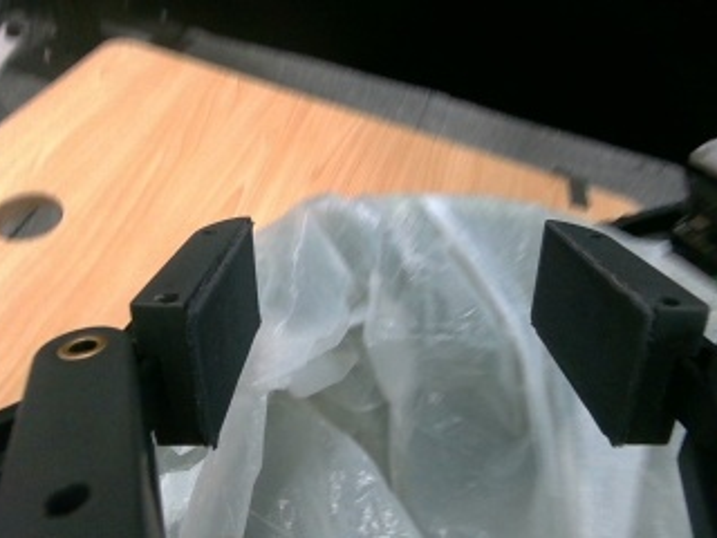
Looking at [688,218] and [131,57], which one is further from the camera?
[131,57]

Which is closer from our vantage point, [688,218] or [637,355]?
[637,355]

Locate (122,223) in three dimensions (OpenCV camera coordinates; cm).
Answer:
(-18.6, -3.6, 38.5)

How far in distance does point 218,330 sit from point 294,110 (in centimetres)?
44.9

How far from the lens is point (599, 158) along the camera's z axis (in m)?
1.380

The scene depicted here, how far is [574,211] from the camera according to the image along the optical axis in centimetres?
47.3

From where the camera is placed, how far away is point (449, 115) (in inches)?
55.33

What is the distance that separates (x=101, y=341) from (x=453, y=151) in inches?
18.41

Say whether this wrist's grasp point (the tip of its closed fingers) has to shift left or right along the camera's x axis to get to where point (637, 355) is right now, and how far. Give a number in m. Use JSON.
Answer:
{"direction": "right", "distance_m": 0.037}

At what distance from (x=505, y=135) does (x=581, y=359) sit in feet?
4.616

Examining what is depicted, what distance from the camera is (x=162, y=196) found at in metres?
0.407

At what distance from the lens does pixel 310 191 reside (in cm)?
43.5

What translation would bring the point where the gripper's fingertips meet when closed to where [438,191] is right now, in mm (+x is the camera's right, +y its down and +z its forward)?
(69, -69, 353)

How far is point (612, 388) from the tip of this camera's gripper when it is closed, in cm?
5.1

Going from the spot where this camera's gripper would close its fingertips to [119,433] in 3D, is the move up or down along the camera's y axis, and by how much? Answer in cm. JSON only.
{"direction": "down", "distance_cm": 2.4}

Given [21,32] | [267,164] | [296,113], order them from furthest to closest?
1. [21,32]
2. [296,113]
3. [267,164]

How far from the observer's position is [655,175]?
4.367ft

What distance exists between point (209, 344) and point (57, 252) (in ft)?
1.119

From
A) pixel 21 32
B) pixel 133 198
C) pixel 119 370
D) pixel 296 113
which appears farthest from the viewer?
pixel 21 32

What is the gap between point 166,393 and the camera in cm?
7.8

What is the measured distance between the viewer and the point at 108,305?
341mm

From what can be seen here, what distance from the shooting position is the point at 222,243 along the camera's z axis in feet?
0.316

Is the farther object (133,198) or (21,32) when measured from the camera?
(21,32)

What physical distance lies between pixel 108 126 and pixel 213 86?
0.372 feet

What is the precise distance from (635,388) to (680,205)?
0.948 feet

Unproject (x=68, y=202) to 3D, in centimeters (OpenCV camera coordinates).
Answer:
(-23.0, -5.3, 38.9)

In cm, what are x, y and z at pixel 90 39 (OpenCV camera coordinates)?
(-77.8, -66.8, 142.0)
